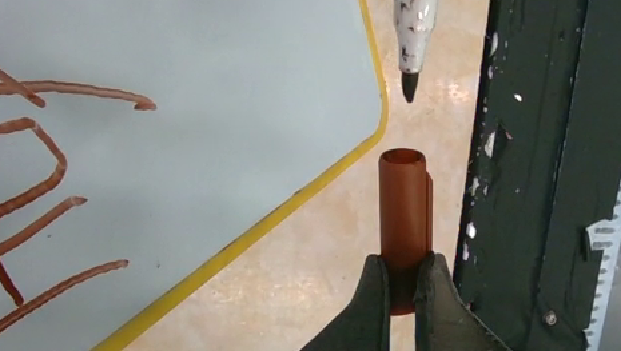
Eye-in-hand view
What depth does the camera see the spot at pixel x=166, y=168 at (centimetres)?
20
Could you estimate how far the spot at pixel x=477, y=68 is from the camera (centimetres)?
36
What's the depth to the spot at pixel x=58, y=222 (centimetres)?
17
